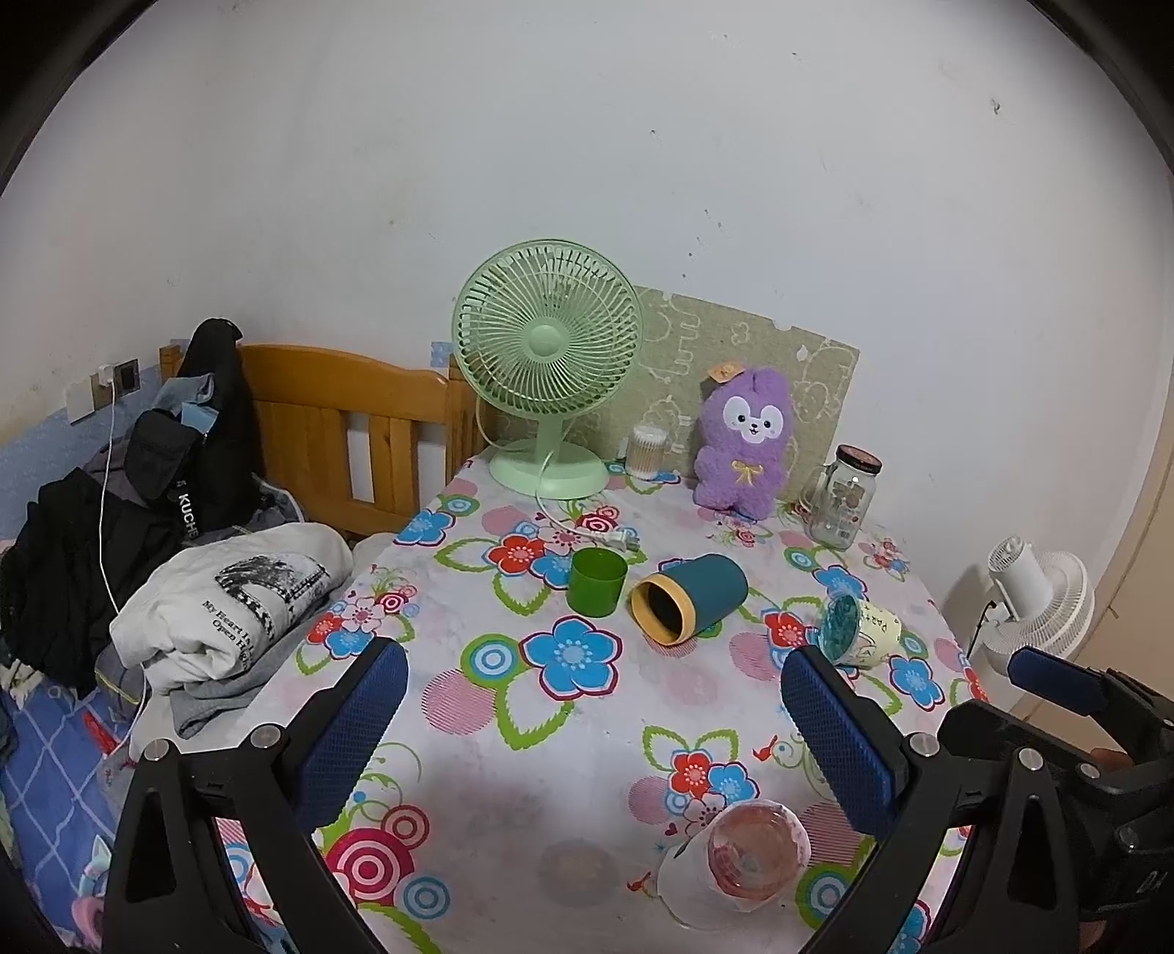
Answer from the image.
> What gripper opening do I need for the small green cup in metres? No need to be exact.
0.05 meters
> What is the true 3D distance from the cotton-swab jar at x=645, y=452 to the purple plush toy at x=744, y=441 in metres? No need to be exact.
0.15 meters
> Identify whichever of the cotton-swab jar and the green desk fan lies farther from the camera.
The cotton-swab jar
